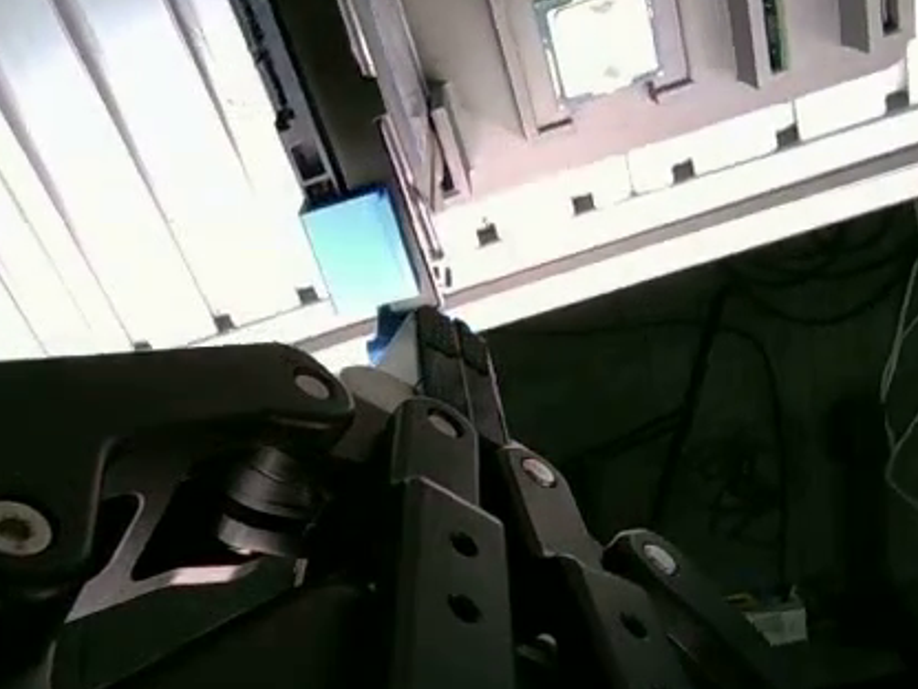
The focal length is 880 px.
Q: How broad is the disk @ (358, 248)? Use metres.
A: About 0.021 metres.
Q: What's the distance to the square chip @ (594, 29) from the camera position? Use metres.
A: About 0.299 metres.
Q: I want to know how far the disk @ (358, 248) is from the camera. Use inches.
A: About 7.7 inches.
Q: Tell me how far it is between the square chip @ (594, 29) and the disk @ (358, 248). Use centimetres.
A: About 16.1 centimetres.
